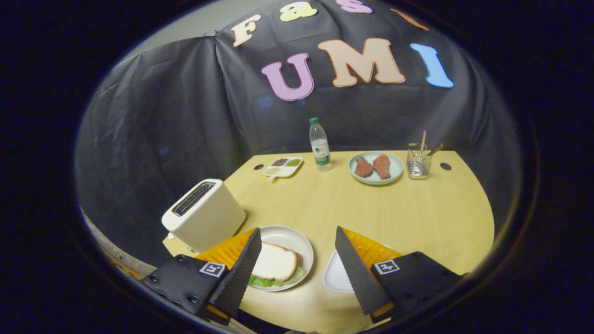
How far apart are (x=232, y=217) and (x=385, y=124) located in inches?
29.42

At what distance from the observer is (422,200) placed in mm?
343

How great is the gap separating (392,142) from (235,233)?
2.581ft

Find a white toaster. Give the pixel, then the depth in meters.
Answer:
[203, 214], 0.305 meters

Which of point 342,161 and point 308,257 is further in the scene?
point 342,161

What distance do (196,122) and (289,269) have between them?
0.926 meters

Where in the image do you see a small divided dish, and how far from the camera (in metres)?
[283, 167], 0.669 metres

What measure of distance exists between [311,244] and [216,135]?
85.6 cm

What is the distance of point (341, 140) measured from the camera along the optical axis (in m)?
0.746

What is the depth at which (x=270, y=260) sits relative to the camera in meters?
0.266

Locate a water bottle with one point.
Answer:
[319,144]

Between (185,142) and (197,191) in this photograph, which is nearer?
(197,191)

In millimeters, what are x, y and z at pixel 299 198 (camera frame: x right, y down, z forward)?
(-7, 96, 487)

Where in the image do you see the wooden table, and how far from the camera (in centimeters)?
[417,218], 30.2 centimeters

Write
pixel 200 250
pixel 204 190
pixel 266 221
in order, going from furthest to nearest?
pixel 266 221 → pixel 204 190 → pixel 200 250

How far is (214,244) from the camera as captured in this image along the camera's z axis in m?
0.319

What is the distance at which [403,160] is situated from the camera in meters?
0.518

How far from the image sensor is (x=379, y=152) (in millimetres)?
579

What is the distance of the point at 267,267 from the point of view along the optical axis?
0.820ft

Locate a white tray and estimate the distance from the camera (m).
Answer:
(335, 275), 0.239 m

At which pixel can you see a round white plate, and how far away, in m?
(297, 239), 0.331 m

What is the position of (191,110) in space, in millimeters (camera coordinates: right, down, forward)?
(-638, -417, 641)

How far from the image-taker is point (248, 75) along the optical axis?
66.6 centimetres
